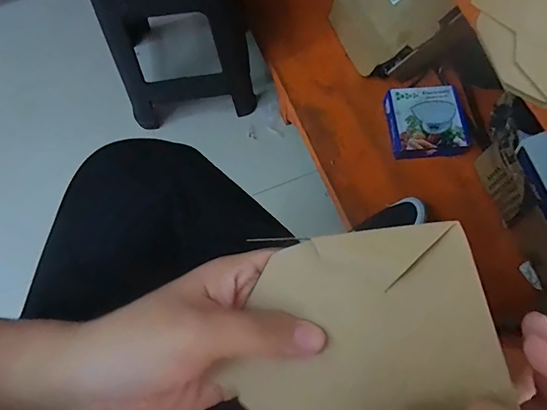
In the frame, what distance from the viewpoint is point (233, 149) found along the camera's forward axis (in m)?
1.241

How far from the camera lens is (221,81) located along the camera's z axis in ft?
3.619

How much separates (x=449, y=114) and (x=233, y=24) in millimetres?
591

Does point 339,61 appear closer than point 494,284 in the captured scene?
No

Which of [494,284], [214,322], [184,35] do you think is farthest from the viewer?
[184,35]

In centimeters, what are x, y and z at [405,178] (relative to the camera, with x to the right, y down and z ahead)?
(32.9, -6.7, 100.2)

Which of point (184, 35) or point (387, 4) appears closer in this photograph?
point (387, 4)

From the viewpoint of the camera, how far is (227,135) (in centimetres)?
122.4

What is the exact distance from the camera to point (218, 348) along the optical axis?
6.75 inches

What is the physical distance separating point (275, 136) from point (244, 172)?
0.151 meters

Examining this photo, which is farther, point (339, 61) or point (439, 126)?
point (339, 61)

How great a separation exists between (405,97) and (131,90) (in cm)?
74.3

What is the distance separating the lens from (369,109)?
103.3cm

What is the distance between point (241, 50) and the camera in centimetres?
112.3

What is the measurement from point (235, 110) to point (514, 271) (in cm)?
82.6

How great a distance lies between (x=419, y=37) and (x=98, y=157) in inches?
31.34

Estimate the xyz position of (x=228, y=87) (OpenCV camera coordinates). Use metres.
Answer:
(-0.126, -0.332, 1.125)

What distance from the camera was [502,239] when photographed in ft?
2.962

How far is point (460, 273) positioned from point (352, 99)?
0.926 meters

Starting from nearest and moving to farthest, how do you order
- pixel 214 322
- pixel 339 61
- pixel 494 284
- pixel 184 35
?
pixel 214 322 < pixel 494 284 < pixel 339 61 < pixel 184 35

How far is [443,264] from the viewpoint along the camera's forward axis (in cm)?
17.5

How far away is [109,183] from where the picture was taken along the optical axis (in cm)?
42.3

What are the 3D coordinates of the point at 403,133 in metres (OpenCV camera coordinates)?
(0.311, -0.171, 0.961)
